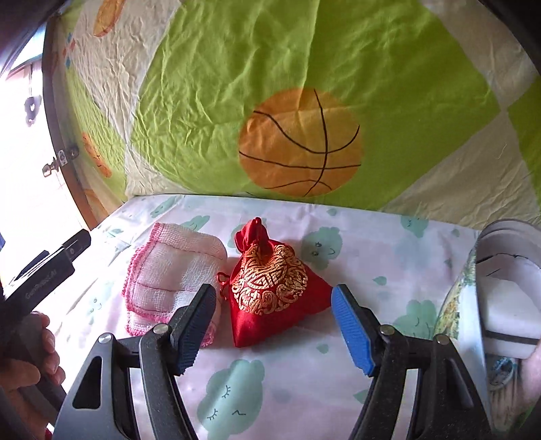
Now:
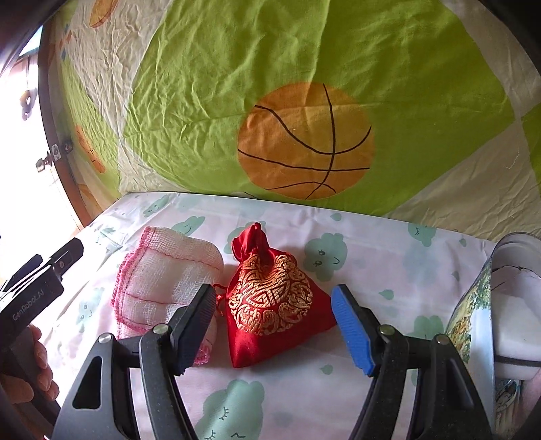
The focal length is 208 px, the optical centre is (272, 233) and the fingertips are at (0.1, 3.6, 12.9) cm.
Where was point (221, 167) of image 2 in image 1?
[224, 169]
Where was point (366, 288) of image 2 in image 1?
[360, 275]
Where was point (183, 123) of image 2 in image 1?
[188, 128]
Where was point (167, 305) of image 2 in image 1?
[175, 292]
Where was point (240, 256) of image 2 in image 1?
[242, 247]
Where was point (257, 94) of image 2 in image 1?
[255, 100]
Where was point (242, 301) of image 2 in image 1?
[244, 285]
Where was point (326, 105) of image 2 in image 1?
[317, 109]
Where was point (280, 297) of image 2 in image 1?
[278, 279]
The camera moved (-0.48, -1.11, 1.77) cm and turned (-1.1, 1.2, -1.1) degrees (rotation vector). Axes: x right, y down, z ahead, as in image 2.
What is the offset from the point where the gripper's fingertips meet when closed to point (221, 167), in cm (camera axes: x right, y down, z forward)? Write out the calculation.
Match in image 1: (224, 169)
Lens distortion: small
Corrected for the turn = (224, 169) rotated by (1.1, -1.2, 1.1) degrees = (220, 163)
Shift in y = 163 - 167 = -4 px, too small to triangulate
Estimated depth: about 25.1 cm
Right of the camera: about -6.6 cm
Down from the camera: about -8.3 cm
From the fingertips = (right, down, depth) - fingertips = (-6.6, -8.3, 25.1) - (0.1, 3.6, 12.9) = (-6.7, -11.9, 12.2) cm
Between the fingers? no
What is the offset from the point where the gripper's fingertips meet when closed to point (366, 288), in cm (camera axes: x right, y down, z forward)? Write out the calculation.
Match in image 1: (360, 275)
Lens distortion: too large to triangulate
Estimated depth: about 16.8 cm
Right of the camera: about 8.3 cm
Down from the camera: about 4.9 cm
From the fingertips = (right, down, depth) - fingertips = (8.3, 4.9, 16.8) - (0.1, 3.6, 12.9) = (8.2, 1.3, 3.9) cm
Between the fingers? no
